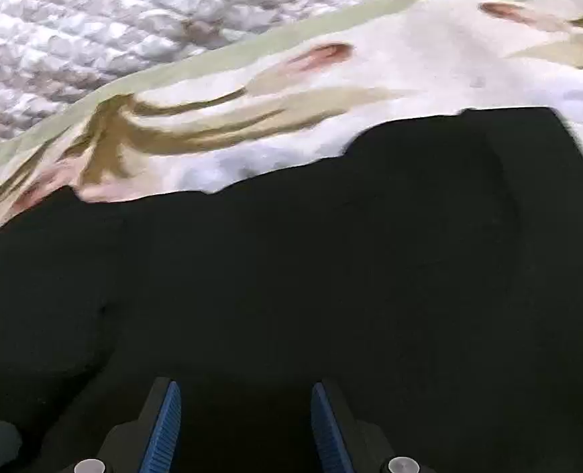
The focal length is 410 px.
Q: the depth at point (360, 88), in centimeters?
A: Approximately 28.2 centimeters.
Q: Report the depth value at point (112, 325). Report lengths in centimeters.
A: Approximately 17.2 centimeters.
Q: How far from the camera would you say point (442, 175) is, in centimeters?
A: Approximately 17.0 centimeters.
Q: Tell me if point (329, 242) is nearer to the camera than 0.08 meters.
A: No.
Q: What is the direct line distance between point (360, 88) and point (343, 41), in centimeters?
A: Approximately 8.9 centimeters.
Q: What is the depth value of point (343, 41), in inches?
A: Approximately 13.4 inches.
